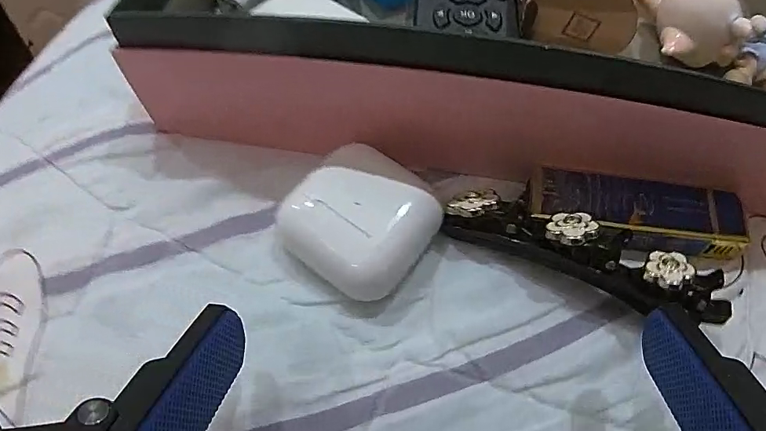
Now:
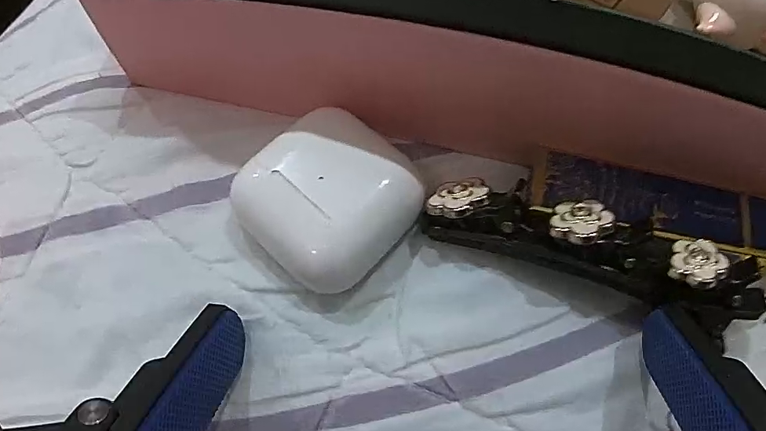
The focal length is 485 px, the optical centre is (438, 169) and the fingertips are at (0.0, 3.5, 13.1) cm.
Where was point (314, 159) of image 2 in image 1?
[348, 188]
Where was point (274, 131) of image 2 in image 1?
[306, 167]
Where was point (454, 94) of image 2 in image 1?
[462, 126]
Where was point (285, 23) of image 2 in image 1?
[307, 73]
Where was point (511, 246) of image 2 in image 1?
[517, 246]
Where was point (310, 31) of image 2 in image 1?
[337, 81]
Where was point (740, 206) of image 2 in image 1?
[707, 200]
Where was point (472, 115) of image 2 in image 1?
[477, 142]
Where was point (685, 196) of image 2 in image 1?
[659, 195]
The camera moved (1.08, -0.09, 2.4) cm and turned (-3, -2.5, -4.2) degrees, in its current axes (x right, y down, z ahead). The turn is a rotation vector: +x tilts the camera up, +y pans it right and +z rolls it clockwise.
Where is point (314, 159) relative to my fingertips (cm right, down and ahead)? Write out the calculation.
In image 1: (348, 188)
Lens distortion: small
With the camera's turn undone = (348, 188) rotated by (3, 2.5, 4.2) degrees = (370, 157)
Parallax in x = 370 - 314 = 56 px
Pixels from centre = 370 - 438 = -68 px
Depth = (focal length * move right - pixels from centre * move ahead) / parallax = (485 * 1.08 - (-68) * 2.4) / 56 = (523.8 - (-163.2)) / 56 = 687 / 56 = 12.3 cm
Right of the camera = (x - centre x) * depth / focal length = (314 - 438) * 12.3 / 485 = -3.1 cm
Down from the camera = (y - centre y) * depth / focal length = (159 - 169) * 12.3 / 485 = -0.3 cm
Offset = (right, down, depth) - fingertips = (-3.1, -0.3, 12.3) - (0.0, 3.5, 13.1) = (-3.1, -3.8, -0.8) cm
Between the fingers? no
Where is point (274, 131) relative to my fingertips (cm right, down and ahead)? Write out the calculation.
In image 1: (306, 167)
Lens distortion: small
With the camera's turn undone = (306, 167) rotated by (3, 2.5, 4.2) degrees = (330, 133)
Parallax in x = 330 - 274 = 56 px
Pixels from centre = 330 - 438 = -108 px
Depth = (focal length * move right - pixels from centre * move ahead) / parallax = (485 * 1.08 - (-108) * 2.4) / 56 = (523.8 - (-259.2)) / 56 = 783 / 56 = 14.0 cm
Right of the camera ≈ -5.0 cm
Down from the camera ≈ -1.1 cm
Offset = (right, down, depth) - fingertips = (-5.0, -1.1, 14.0) - (0.0, 3.5, 13.1) = (-5.0, -4.6, 0.9) cm
Between the fingers? no
